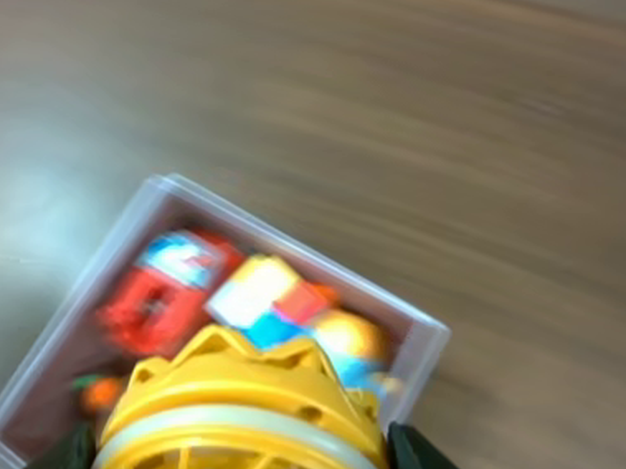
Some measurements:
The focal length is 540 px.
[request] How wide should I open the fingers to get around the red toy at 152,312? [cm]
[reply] 6.2
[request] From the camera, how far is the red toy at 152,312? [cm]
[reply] 36.0
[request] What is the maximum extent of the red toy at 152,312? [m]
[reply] 0.098
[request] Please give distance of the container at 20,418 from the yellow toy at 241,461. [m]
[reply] 0.334
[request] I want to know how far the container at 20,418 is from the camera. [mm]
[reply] 361
